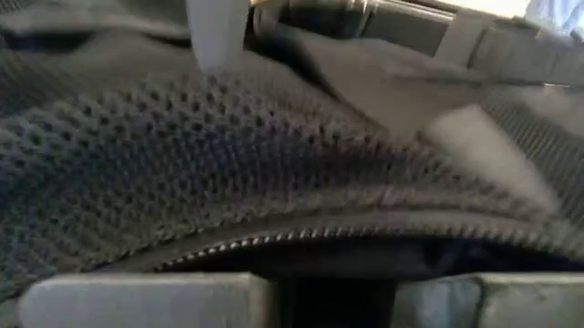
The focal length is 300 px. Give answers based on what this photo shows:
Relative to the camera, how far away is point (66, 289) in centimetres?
3.3

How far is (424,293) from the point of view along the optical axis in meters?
0.050

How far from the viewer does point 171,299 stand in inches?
1.33

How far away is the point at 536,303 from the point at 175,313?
42 mm

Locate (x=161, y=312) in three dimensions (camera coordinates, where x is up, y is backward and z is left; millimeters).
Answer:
(-17, -34, 15)

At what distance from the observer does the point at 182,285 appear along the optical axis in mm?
34

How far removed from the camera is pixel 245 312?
34 mm

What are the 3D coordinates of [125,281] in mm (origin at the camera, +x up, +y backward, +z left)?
(-13, -33, 19)

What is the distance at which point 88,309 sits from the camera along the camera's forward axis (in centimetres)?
3.4

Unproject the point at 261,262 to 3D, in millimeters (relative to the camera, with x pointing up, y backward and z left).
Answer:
(-20, -61, 6)

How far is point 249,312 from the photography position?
0.113 feet

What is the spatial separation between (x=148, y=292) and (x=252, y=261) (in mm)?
29

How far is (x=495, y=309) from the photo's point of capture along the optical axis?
0.035m

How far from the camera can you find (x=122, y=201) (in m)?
0.058
